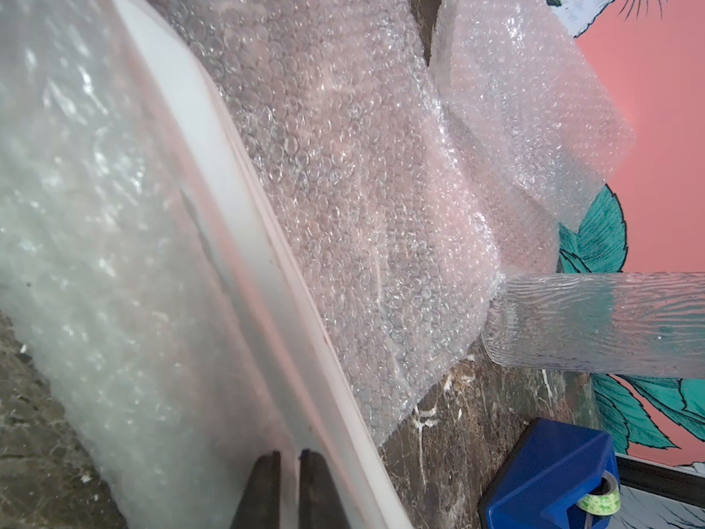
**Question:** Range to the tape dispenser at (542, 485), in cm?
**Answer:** 34.4 cm

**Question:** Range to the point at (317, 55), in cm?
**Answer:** 22.4 cm

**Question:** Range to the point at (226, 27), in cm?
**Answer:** 17.6 cm

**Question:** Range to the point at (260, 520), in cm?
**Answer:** 6.7 cm

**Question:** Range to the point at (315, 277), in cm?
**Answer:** 21.1 cm

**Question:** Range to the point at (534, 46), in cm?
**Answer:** 36.5 cm

